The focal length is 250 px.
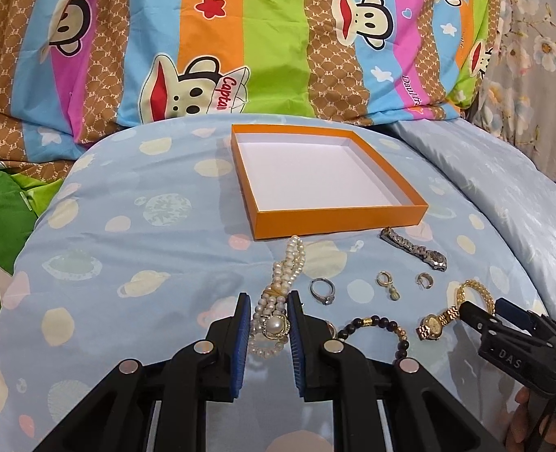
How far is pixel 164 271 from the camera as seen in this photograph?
18.8 cm

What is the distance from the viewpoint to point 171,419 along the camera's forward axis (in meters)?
0.040

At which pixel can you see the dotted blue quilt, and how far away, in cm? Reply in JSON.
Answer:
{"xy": [137, 255], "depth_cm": 19.4}

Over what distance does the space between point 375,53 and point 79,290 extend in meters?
0.754

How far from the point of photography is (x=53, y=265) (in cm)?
16.5

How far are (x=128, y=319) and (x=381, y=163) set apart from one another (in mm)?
359

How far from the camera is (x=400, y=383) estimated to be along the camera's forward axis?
5.2 cm

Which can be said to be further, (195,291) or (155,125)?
(155,125)

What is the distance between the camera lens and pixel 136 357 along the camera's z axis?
13.2 centimetres

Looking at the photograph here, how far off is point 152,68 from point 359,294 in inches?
19.46

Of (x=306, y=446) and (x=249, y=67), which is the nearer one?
(x=306, y=446)

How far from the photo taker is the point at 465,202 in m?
0.352

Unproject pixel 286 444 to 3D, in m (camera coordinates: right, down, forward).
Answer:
(0.007, 0.132, 0.108)

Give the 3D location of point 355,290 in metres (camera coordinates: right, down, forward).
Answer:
(0.066, 0.054, 0.199)

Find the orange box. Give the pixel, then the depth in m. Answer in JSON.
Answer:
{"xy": [339, 217], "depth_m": 0.228}

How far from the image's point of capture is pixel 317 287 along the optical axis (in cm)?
19.7

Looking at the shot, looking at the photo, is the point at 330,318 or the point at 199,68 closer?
the point at 330,318

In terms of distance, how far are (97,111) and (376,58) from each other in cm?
66.6

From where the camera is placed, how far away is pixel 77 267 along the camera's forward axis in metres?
0.171
